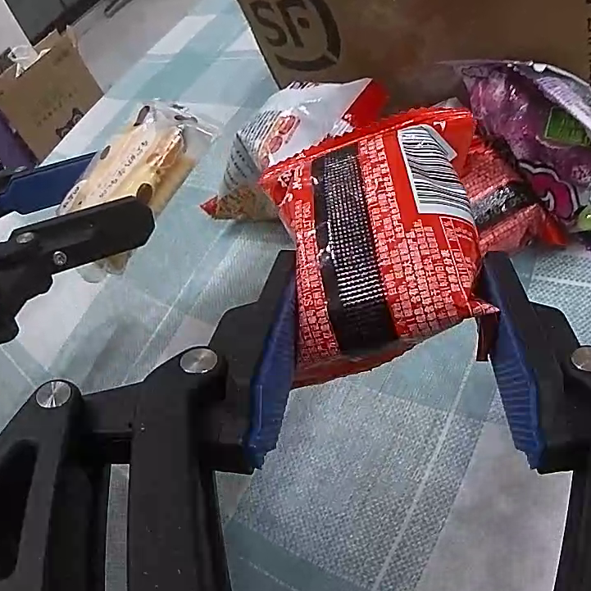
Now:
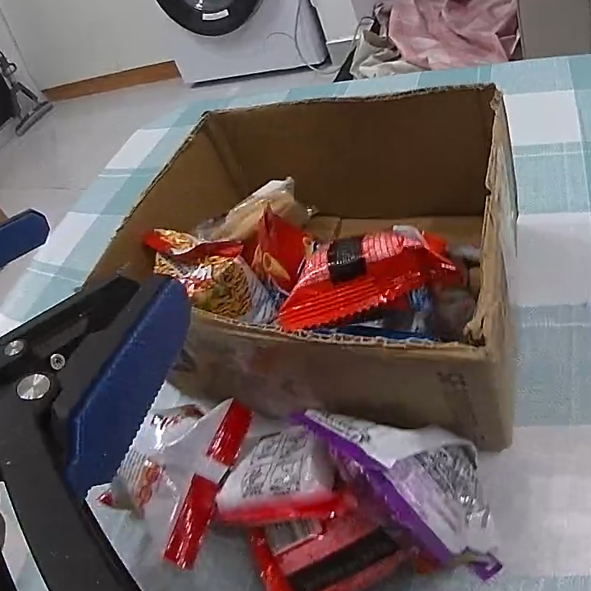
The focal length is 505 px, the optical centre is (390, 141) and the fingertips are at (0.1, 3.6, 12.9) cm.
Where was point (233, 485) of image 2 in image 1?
[366, 142]
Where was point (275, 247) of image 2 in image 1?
out of view
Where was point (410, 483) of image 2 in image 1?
[559, 92]
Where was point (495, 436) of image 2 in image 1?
out of view
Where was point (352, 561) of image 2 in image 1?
[485, 213]
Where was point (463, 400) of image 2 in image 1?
out of view
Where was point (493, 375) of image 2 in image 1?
out of view
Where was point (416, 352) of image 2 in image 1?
out of view
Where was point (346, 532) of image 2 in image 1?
[479, 183]
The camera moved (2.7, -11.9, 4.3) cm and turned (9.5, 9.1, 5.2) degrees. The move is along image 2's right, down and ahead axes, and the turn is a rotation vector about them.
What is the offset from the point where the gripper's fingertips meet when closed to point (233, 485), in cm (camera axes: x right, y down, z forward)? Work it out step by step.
Match in image 1: (366, 142)
Lens distortion: too large to triangulate
Estimated depth ≈ 18.8 cm
Right of the camera ≈ -7.4 cm
Down from the camera ≈ 16.2 cm
Offset = (right, down, depth) − fingertips = (-7.4, 16.2, 18.8) − (0.1, 3.6, 12.9) = (-7.5, 12.6, 5.9) cm
Between the fingers? no
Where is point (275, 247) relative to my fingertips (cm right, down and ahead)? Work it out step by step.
Match in image 1: out of view, so can't triangulate
Estimated depth ≈ 26.1 cm
Right of the camera ≈ -6.2 cm
Down from the camera ≈ 5.7 cm
Offset = (right, down, depth) − fingertips = (-6.2, 5.7, 26.1) − (0.1, 3.6, 12.9) = (-6.3, 2.1, 13.2) cm
Between the fingers? no
